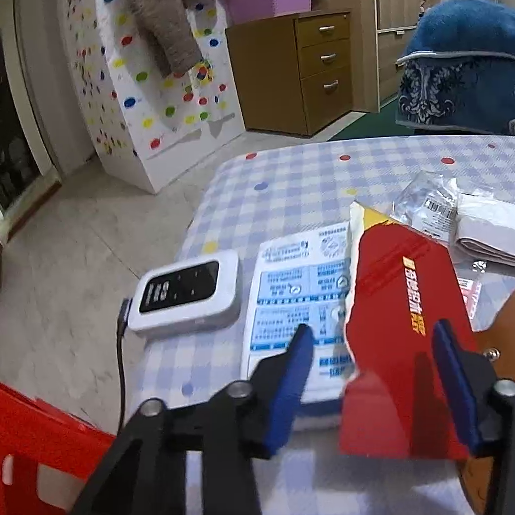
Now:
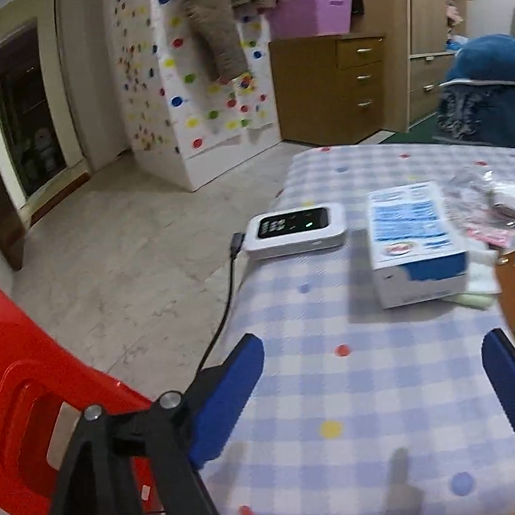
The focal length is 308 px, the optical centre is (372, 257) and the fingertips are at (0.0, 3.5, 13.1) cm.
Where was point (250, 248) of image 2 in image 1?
[132, 327]
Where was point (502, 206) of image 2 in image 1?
[469, 241]
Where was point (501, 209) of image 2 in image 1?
[468, 245]
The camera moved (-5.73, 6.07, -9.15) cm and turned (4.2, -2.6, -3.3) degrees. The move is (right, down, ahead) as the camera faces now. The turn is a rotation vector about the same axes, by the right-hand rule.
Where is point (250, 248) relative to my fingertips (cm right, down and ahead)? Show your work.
Match in image 1: (132, 327)
Lens distortion: too large to triangulate
Depth ~ 26.3 cm
Right of the camera ~ -11.0 cm
Down from the camera ~ -0.8 cm
Offset = (right, down, depth) - fingertips = (-11.0, -0.8, 26.3) - (0.0, 3.5, 13.1) = (-11.0, -4.3, 13.2) cm
Between the fingers? no
